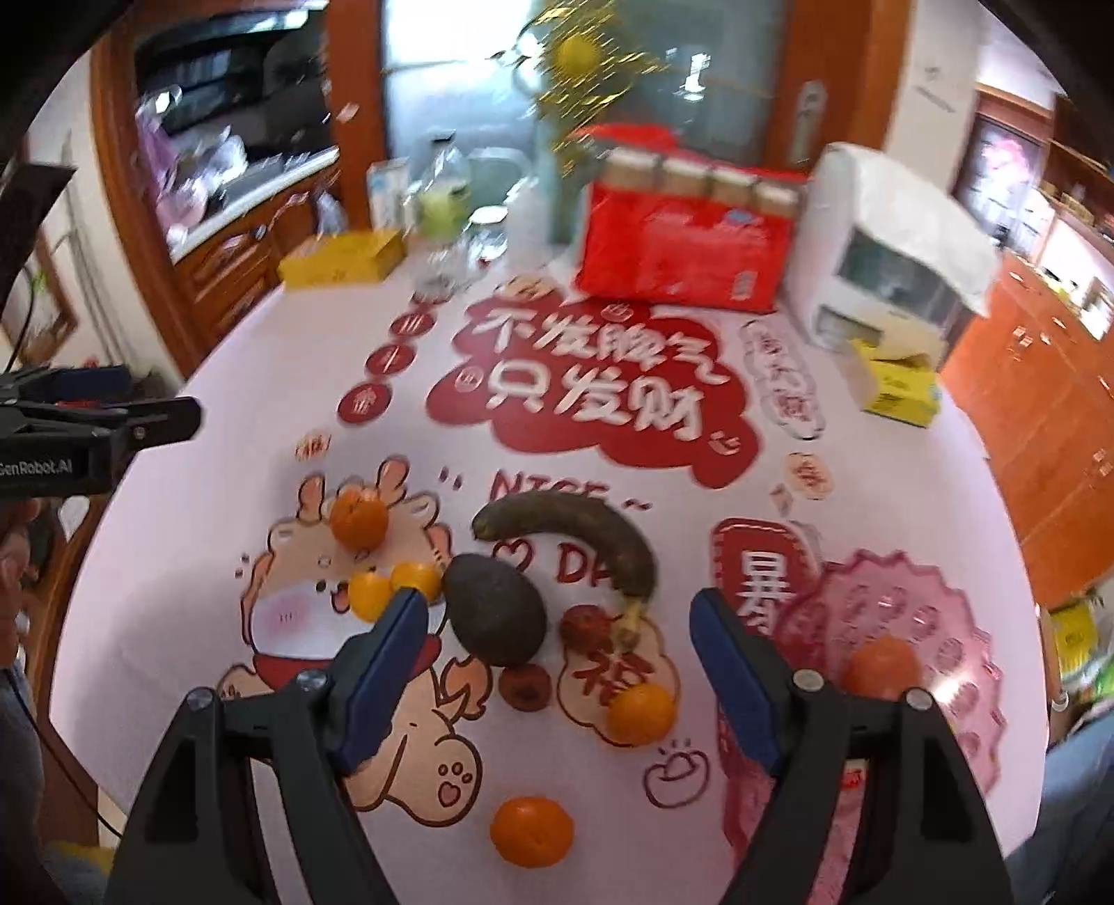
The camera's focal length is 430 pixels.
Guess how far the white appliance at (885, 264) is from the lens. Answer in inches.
approximately 14.7 inches
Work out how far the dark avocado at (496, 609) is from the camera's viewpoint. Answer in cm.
approximately 22.7 centimetres
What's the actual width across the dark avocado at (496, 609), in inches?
approximately 2.3 inches
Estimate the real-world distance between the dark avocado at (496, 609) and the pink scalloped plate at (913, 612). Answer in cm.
approximately 31.0 centimetres
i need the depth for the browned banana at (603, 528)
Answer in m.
approximately 0.284 metres
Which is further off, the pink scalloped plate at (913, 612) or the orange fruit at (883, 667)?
the pink scalloped plate
